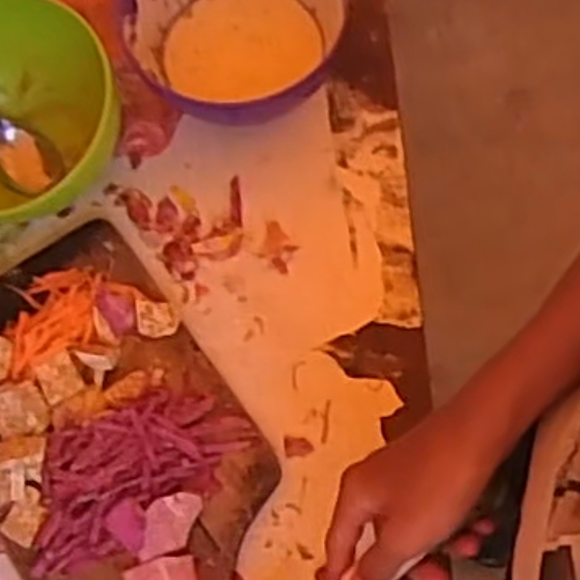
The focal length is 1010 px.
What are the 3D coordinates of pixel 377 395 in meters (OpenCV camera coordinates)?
(0.056, 0.068, 0.651)

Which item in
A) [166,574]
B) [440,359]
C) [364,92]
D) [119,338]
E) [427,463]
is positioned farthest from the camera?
[440,359]

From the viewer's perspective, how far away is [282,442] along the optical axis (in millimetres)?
647

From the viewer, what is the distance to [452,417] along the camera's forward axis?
501mm

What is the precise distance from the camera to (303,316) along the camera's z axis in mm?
678

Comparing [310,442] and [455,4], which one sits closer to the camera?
[310,442]

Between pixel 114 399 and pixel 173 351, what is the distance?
0.161 ft

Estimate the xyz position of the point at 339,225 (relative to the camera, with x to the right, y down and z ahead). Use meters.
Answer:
(0.035, -0.044, 0.703)

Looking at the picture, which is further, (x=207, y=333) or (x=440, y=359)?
(x=440, y=359)

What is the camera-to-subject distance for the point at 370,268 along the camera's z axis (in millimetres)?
688

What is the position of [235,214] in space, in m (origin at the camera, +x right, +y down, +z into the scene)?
(-0.037, -0.051, 0.708)

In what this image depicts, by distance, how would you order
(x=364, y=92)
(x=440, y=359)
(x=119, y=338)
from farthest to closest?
(x=440, y=359) → (x=364, y=92) → (x=119, y=338)

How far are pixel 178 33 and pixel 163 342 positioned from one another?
0.228 m

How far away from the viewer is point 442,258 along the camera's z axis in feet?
4.654

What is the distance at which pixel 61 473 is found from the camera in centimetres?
61.7

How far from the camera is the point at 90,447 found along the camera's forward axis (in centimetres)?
61.6

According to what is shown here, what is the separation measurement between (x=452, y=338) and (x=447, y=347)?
0.051 feet

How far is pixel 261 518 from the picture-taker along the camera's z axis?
634mm

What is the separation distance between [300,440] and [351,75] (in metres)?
0.279

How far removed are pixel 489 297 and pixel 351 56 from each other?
0.727 metres

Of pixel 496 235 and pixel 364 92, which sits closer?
pixel 364 92

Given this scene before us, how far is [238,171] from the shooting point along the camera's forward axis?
0.719 metres

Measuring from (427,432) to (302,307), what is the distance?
0.619 feet
